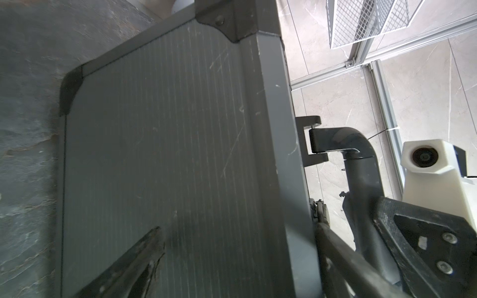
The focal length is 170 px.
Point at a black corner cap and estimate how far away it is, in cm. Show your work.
Pixel: (72, 82)
Edges: (59, 110), (79, 66)
Size in the image = sqrt((79 - 59)**2 + (110 - 66)**2) = 48 px
Real size ~ 4.6 cm
Distance = focal length * real size / size in the image = 170 * 4.6 / 48 = 16.3 cm
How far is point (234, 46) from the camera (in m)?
0.096
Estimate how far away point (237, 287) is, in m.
0.083
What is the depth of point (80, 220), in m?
0.138
